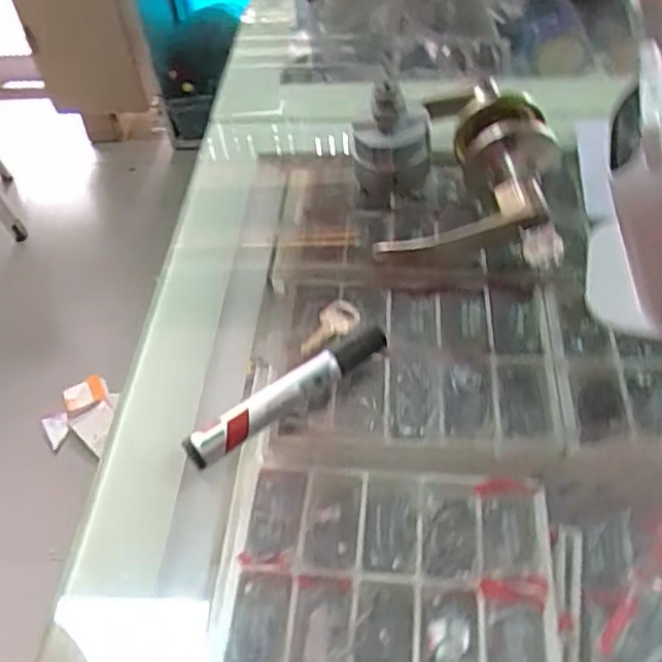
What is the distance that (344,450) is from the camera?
55.6 cm

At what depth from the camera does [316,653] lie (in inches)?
18.89

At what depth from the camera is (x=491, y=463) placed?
54.7 cm

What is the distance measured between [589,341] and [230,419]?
36.9 centimetres

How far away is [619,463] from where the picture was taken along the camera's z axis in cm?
55.2

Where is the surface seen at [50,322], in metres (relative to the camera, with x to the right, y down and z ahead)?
(-0.831, -0.024, 2.039)

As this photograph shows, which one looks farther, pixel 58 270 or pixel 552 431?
pixel 58 270

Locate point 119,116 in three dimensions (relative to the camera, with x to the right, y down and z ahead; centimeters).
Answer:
(-60.3, -61.2, 196.1)

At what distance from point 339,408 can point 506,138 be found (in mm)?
248

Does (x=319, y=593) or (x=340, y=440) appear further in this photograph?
(x=340, y=440)

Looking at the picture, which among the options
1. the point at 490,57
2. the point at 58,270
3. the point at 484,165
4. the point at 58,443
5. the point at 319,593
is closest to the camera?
the point at 484,165

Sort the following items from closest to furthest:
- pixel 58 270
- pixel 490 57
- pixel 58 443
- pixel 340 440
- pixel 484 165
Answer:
pixel 484 165
pixel 340 440
pixel 490 57
pixel 58 443
pixel 58 270

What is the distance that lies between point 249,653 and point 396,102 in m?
0.391

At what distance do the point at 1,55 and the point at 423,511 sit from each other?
6.985 feet

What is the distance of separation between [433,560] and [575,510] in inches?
6.02

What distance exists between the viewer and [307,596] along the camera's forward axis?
506 mm

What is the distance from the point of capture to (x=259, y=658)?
0.482m

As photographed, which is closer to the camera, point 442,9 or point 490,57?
point 490,57

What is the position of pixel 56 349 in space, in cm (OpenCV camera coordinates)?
(-82.6, 5.6, 206.6)

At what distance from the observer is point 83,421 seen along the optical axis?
140.0cm

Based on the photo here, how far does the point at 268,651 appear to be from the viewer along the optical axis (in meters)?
0.485

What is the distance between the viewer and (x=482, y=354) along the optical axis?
0.602 m

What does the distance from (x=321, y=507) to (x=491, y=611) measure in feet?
0.474
